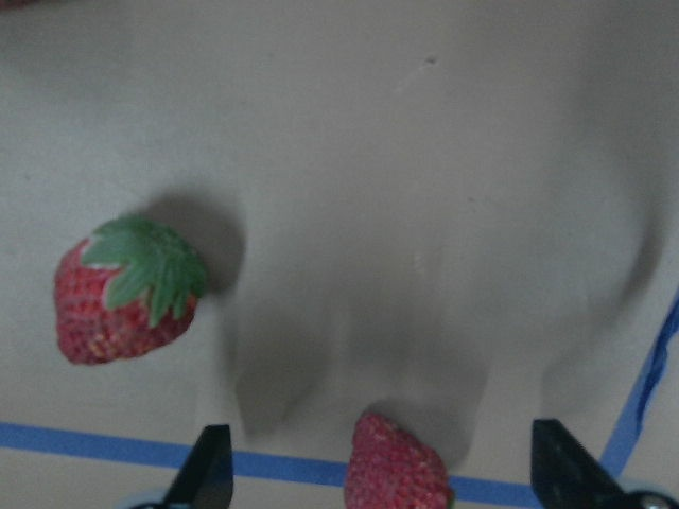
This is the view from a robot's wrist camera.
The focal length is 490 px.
Operator: Quick one: fingertip distance to the red strawberry @ [131, 283]? Round it. Reply in plain English.
Robot: Approximately 9 centimeters.
